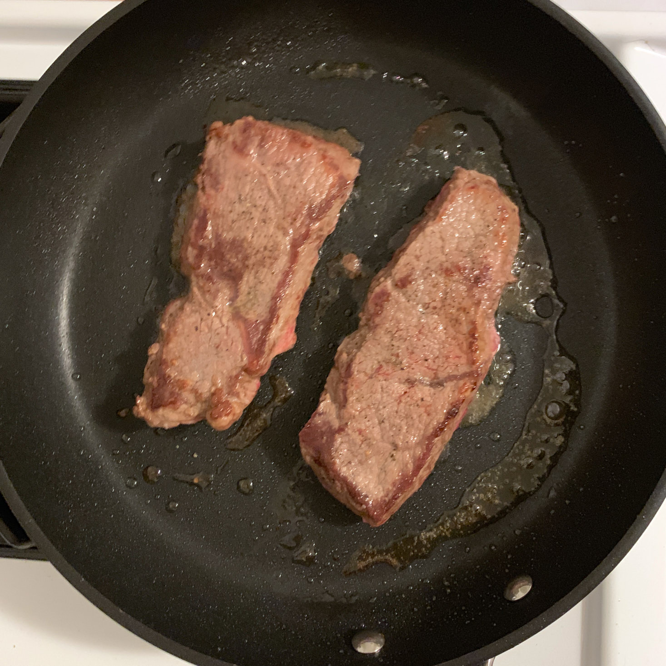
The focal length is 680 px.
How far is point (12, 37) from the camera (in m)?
0.319
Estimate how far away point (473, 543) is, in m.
0.318
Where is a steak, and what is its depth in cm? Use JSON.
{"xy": [414, 351], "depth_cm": 29.5}
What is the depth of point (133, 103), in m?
0.327
